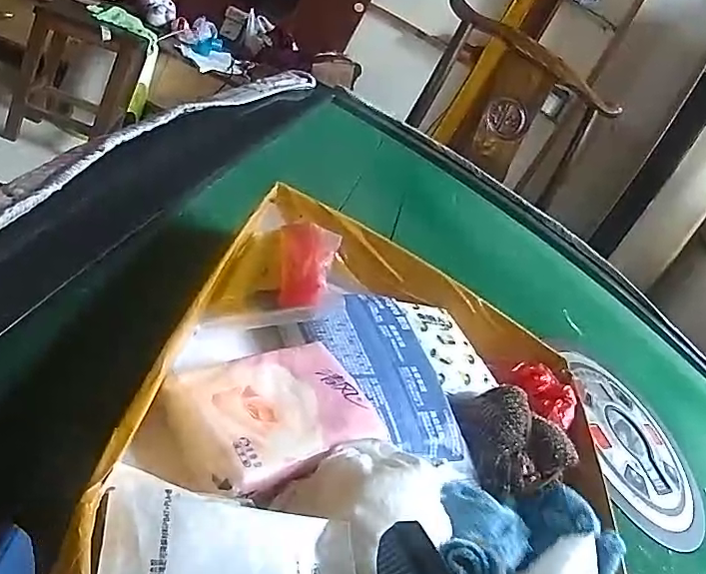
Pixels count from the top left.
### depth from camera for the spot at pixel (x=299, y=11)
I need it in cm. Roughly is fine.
The spot at pixel (x=299, y=11) lies at roughly 241 cm from the camera.

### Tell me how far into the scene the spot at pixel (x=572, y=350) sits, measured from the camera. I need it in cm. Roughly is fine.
The depth of the spot at pixel (x=572, y=350) is 55 cm.

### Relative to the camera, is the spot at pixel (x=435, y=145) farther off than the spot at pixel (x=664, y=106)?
No

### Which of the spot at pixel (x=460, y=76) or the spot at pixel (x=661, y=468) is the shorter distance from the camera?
Of the spot at pixel (x=460, y=76) and the spot at pixel (x=661, y=468), the one in front from the camera's view is the spot at pixel (x=661, y=468).

